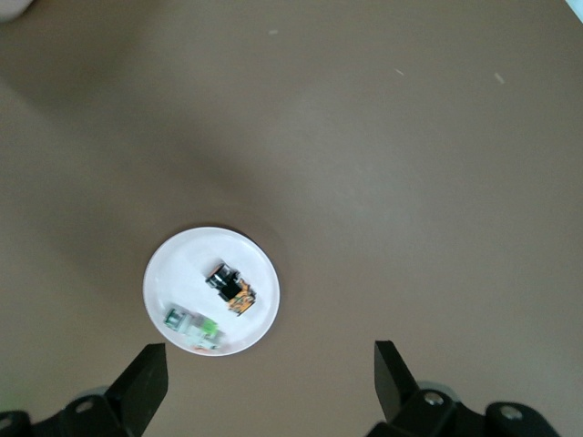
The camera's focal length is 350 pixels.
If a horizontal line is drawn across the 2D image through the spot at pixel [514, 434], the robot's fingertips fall above it.
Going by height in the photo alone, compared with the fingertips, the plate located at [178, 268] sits higher.
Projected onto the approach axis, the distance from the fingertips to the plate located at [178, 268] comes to 12.3 inches.
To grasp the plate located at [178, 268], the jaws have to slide left.
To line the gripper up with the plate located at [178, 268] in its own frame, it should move 5.6 inches left and 1.6 inches down.
